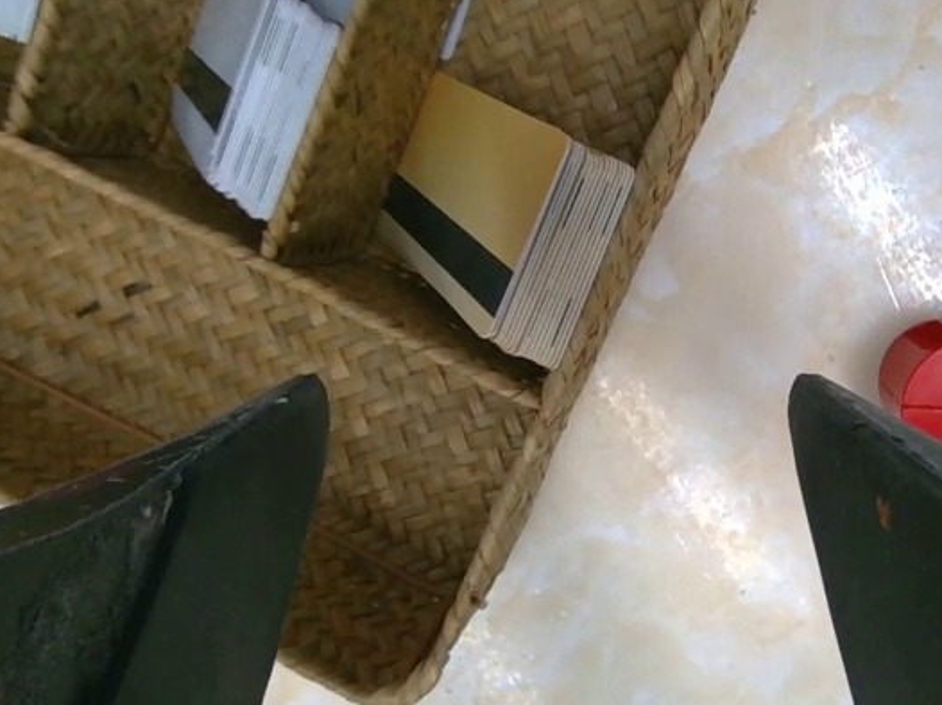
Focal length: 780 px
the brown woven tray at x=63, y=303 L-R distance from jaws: 18.7 cm to the left
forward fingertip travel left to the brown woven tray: 9.7 cm
